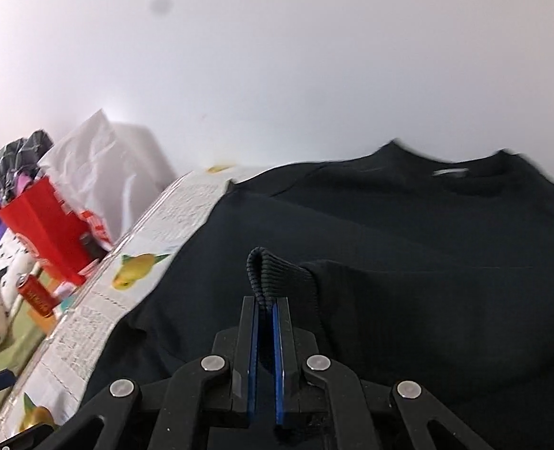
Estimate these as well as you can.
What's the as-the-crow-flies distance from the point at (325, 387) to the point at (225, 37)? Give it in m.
0.422 m.
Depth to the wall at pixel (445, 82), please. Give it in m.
0.283 m.
